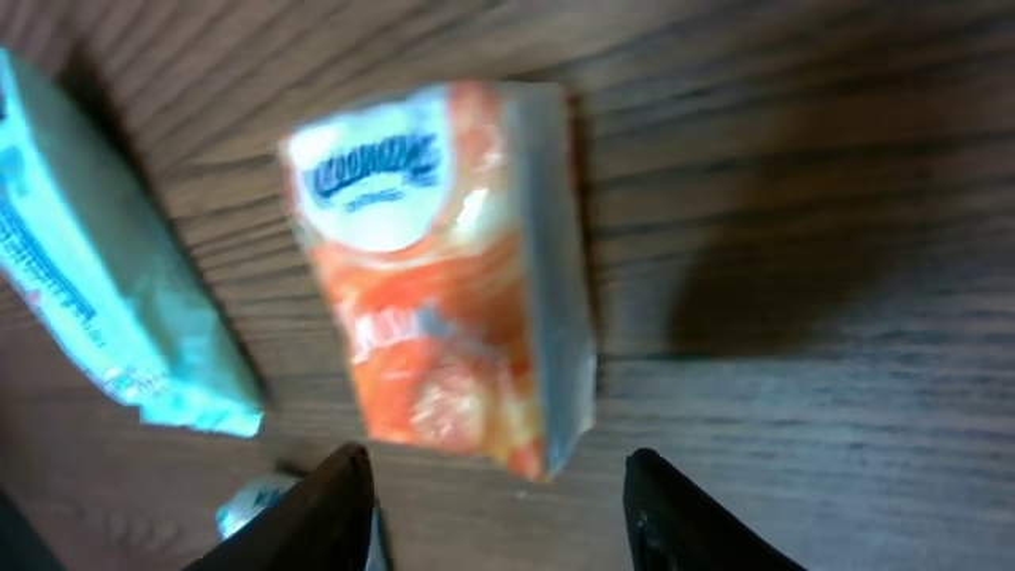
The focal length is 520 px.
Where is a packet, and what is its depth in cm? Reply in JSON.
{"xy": [436, 278], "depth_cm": 9.0}
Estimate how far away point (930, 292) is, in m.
0.08
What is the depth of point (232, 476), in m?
0.22
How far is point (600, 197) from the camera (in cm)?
10.1
